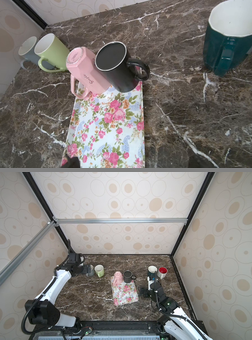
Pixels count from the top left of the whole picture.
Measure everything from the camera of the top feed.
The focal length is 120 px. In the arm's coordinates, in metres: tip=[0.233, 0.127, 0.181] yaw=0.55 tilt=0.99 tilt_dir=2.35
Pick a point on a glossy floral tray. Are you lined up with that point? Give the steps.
Glossy floral tray: at (105, 132)
Spot straight below the gripper: (162, 160)
Gap right in the picture ≈ -0.134 m
Gap up in the picture ≈ 0.060 m
Picture right, in the arm's axes = (cos(yaw), sin(yaw)) = (cos(0.55), sin(0.55)) = (0.853, 0.523)
Picture up, in the arm's axes = (-sin(yaw), cos(yaw)) = (-0.523, 0.853)
Move = gap right × picture right + gap up × picture up = -0.134 × (0.853, 0.523) + 0.060 × (-0.523, 0.853) = (-0.146, -0.019) m
Target = tip + move = (0.233, 0.127) + (-0.146, -0.019) = (0.087, 0.108) m
Distance to move = √((-0.146)² + (-0.019)²) = 0.147 m
Lined up (within 0.02 m)? 0.147 ≥ 0.02, so no
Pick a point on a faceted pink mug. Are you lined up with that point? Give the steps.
Faceted pink mug: at (85, 71)
Spot straight below the gripper: (162, 160)
Gap right in the picture ≈ -0.148 m
Gap up in the picture ≈ 0.178 m
Picture right, in the arm's axes = (cos(yaw), sin(yaw)) = (cos(0.55), sin(0.55)) = (0.853, 0.523)
Picture up, in the arm's axes = (-sin(yaw), cos(yaw)) = (-0.523, 0.853)
Move = gap right × picture right + gap up × picture up = -0.148 × (0.853, 0.523) + 0.178 × (-0.523, 0.853) = (-0.219, 0.074) m
Target = tip + move = (0.233, 0.127) + (-0.219, 0.074) = (0.014, 0.201) m
Distance to move = √((-0.219)² + 0.074²) = 0.231 m
Lined up (within 0.02 m)? 0.231 ≥ 0.02, so no
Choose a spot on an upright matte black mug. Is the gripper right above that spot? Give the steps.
Upright matte black mug: at (114, 63)
Spot straight below the gripper: (162, 160)
Gap right in the picture ≈ -0.067 m
Gap up in the picture ≈ 0.172 m
Picture right, in the arm's axes = (cos(yaw), sin(yaw)) = (cos(0.55), sin(0.55)) = (0.853, 0.523)
Picture up, in the arm's axes = (-sin(yaw), cos(yaw)) = (-0.523, 0.853)
Move = gap right × picture right + gap up × picture up = -0.067 × (0.853, 0.523) + 0.172 × (-0.523, 0.853) = (-0.147, 0.112) m
Target = tip + move = (0.233, 0.127) + (-0.147, 0.112) = (0.086, 0.239) m
Distance to move = √((-0.147)² + 0.112²) = 0.185 m
Lined up (within 0.02 m)? 0.185 ≥ 0.02, so no
